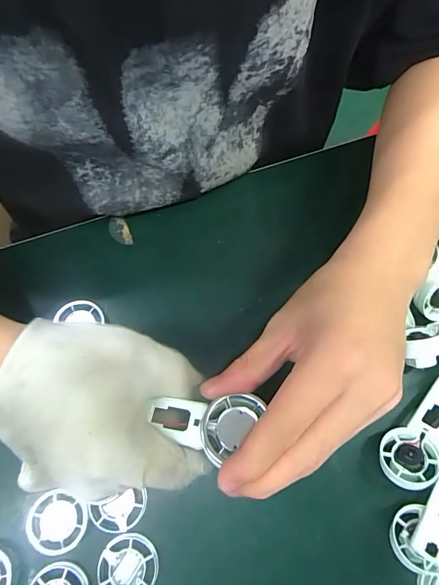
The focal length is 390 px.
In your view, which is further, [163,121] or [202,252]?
[202,252]

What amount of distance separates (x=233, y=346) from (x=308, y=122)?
0.744 feet

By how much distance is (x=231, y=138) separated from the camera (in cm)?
32.6

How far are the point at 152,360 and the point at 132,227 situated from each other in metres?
0.17

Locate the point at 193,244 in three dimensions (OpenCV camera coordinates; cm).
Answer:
(-2.3, -4.2, 33.9)

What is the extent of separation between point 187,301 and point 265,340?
0.12 meters

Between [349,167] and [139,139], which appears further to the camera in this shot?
[349,167]

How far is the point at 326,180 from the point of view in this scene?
0.38m

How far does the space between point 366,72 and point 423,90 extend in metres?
0.07

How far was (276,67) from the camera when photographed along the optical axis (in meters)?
0.27

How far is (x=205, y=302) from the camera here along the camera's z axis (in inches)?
12.78

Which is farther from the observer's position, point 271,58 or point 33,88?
point 271,58

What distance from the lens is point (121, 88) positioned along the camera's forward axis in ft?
0.77

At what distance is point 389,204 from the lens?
238 millimetres

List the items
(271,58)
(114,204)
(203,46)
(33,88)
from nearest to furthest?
(33,88)
(203,46)
(271,58)
(114,204)

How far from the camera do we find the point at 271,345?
212mm

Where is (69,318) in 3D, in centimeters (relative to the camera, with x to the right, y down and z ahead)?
(-11.9, 2.1, 30.6)

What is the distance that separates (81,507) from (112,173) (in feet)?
0.81

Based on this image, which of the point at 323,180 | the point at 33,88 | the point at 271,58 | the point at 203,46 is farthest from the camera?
the point at 323,180

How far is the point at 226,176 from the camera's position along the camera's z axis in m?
0.34

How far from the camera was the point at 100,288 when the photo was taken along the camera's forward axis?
31.3 centimetres

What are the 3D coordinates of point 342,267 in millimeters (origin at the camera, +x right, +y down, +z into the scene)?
(69, -14, 216)

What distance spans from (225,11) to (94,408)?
21.9 cm
